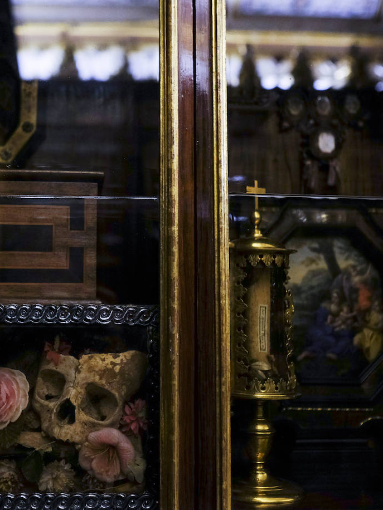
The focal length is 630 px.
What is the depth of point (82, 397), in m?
0.948
